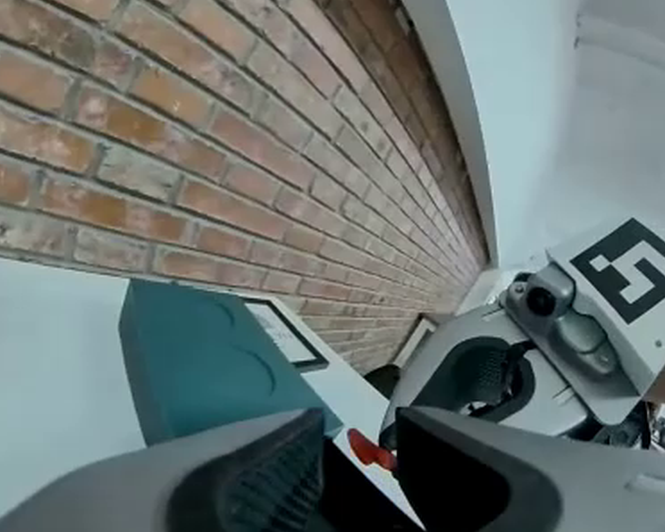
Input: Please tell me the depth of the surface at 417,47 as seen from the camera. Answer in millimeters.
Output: roughly 545mm
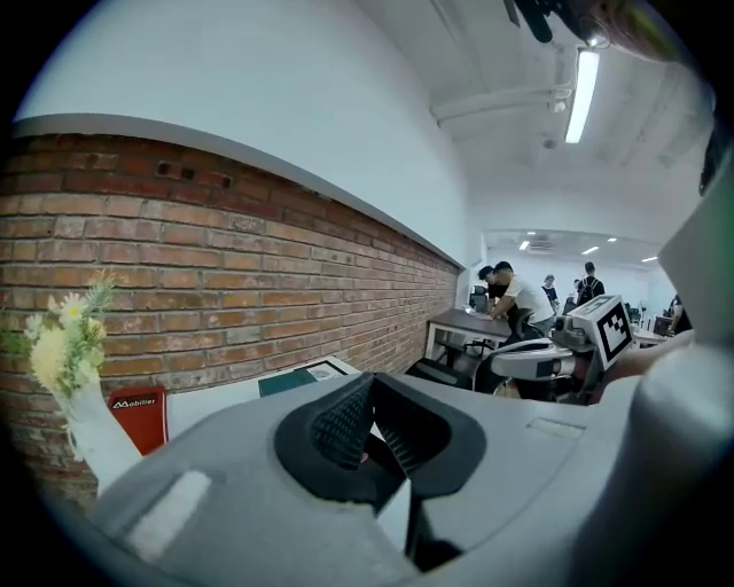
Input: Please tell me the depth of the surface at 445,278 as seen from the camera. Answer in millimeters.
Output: roughly 2112mm
